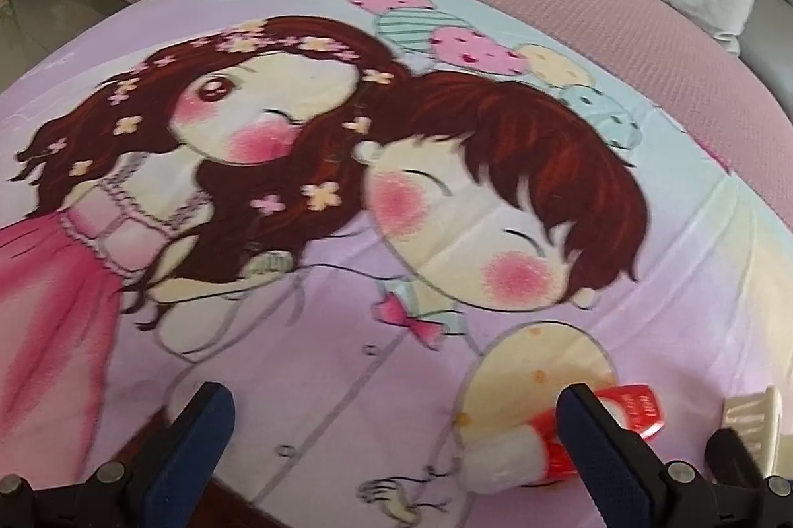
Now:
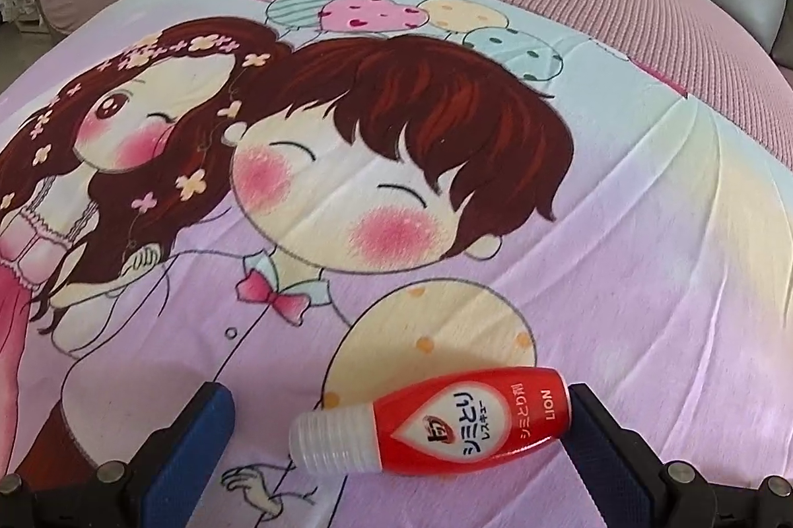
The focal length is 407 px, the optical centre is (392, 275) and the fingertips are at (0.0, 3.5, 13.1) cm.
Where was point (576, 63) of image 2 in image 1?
[649, 132]
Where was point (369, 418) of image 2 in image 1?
[526, 440]
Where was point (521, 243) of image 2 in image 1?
[613, 298]
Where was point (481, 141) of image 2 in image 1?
[585, 201]
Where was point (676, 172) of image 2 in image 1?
[723, 246]
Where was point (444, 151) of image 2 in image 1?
[557, 206]
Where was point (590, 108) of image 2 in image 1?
[660, 179]
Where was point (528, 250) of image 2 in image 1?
[617, 304]
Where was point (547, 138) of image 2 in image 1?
[631, 206]
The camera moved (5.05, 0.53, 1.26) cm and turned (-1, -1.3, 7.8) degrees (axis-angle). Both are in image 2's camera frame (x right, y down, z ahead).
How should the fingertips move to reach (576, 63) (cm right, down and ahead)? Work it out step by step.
Same point in image 1: (649, 132)
Lens distortion: too large to triangulate
Depth ≈ 19.7 cm
Right of the camera ≈ 10.8 cm
Down from the camera ≈ -12.5 cm
Offset = (right, down, depth) - fingertips = (10.8, -12.5, 19.7) - (0.0, 3.5, 13.1) = (10.8, -16.0, 6.6) cm
Between the fingers? no
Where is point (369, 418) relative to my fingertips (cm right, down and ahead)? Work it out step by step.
Same point in image 1: (526, 440)
Lens distortion: too large to triangulate
Depth ≈ 9.9 cm
Right of the camera = (x - centre x) · depth / focal length = (369 - 392) · 9.9 / 407 = -0.6 cm
Down from the camera = (y - centre y) · depth / focal length = (418 - 275) · 9.9 / 407 = 3.5 cm
Offset = (right, down, depth) - fingertips = (-0.6, 3.5, 9.9) - (0.0, 3.5, 13.1) = (-0.6, 0.0, -3.2) cm
Between the fingers? maybe
